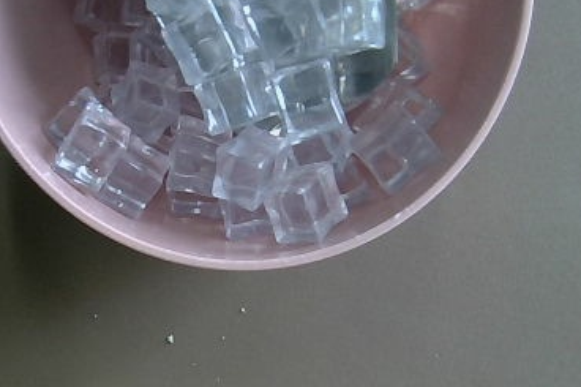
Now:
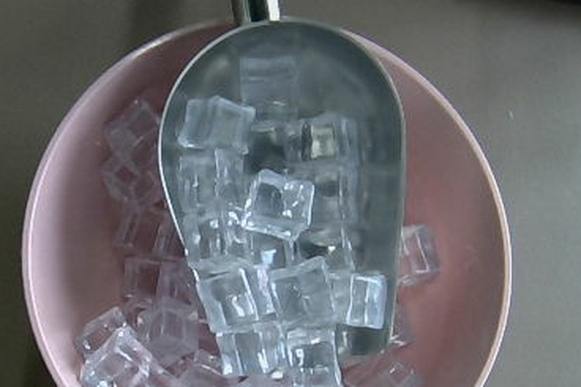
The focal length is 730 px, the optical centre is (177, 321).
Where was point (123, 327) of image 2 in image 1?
[93, 103]
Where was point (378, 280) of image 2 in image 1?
out of view
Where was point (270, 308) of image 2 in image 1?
[250, 43]
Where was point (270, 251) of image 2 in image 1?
out of view
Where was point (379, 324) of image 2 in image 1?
[381, 43]
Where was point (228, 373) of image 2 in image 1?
[214, 130]
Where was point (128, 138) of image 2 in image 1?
out of view
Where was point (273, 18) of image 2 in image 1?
out of view
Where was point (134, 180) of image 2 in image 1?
out of view
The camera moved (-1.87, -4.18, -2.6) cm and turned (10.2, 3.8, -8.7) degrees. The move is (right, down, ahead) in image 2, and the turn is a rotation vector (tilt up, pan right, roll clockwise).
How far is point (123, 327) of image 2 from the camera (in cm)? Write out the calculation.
Same point in image 1: (93, 103)
Lens distortion: small
With the camera's turn undone = (93, 103) rotated by (-10.2, -3.8, 8.7) degrees = (71, 224)
Parallax in y = 224 − 327 = -103 px
Pixels from centre = 224 − 321 = -97 px
Depth = (focal length × move down − pixels from centre × move ahead) ÷ parallax = (730 × (-4.18) − (-97) × (-2.6)) ÷ (-103) = (-3051.4 − 252.2) ÷ (-103) = -3303.6 ÷ (-103) = 32.1 cm
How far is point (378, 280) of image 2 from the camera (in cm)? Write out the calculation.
Same point in image 1: out of view, so can't triangulate
Depth ≈ 30.4 cm
